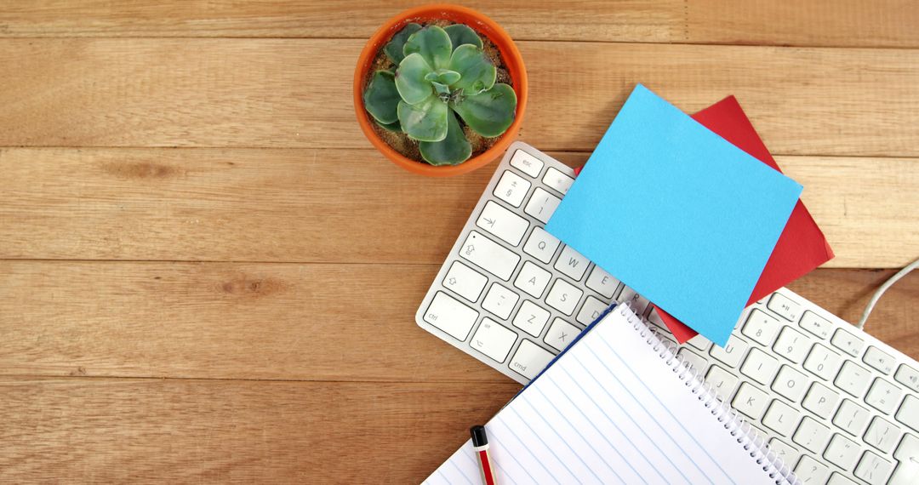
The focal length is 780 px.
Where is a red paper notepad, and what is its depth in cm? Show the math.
Location: (795, 232)
Opposite edges: (733, 96), (777, 288)
Size in the image = √((777 − 733)² + (288 − 96)²) = 197 px
Actual size ≈ 10.4 cm
Depth = focal length × actual size ÷ size in the image = 780 × 10.4 ÷ 197 = 41.2 cm
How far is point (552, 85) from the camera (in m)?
0.426
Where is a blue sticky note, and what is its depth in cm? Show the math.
Location: (676, 213)
Opposite edges: (599, 143), (754, 285)
Size in the image = √((754 − 599)² + (285 − 143)²) = 210 px
Actual size ≈ 11.0 cm
Depth = focal length × actual size ÷ size in the image = 780 × 11.0 ÷ 210 = 40.9 cm
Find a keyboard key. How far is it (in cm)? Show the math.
Location: (489, 255)
Opposite edges: (463, 242), (513, 268)
Size in the image = √((513 − 463)² + (268 − 242)²) = 56 px
Actual size ≈ 2.9 cm
Depth = focal length × actual size ÷ size in the image = 780 × 2.9 ÷ 56 = 40.4 cm
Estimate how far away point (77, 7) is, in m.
0.425
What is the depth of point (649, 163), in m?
0.411
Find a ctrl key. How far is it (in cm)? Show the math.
Location: (450, 316)
Opposite edges: (430, 304), (471, 328)
Size in the image = √((471 − 430)² + (328 − 304)²) = 48 px
Actual size ≈ 2.5 cm
Depth = focal length × actual size ÷ size in the image = 780 × 2.5 ÷ 48 = 40.6 cm
